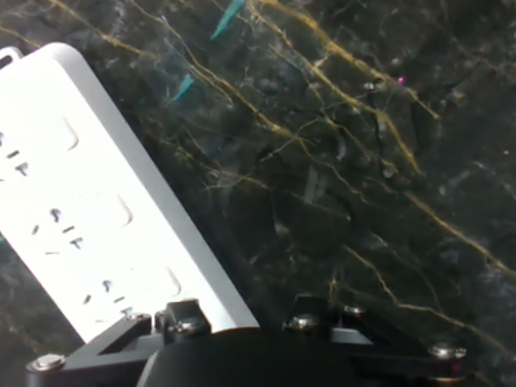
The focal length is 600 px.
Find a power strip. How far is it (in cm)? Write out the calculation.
Pixel: (36, 141)
Opposite edges: (22, 258), (156, 168)
Apparent span = sqrt((156 - 22)**2 + (258 - 168)**2) = 161 px
Real span ~ 7.5 cm
Distance from the camera = focal length * real span / apparent span = 600 * 7.5 / 161 = 28.0 cm
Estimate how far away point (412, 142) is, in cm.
27.5
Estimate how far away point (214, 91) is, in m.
0.276
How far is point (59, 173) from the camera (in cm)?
26.4
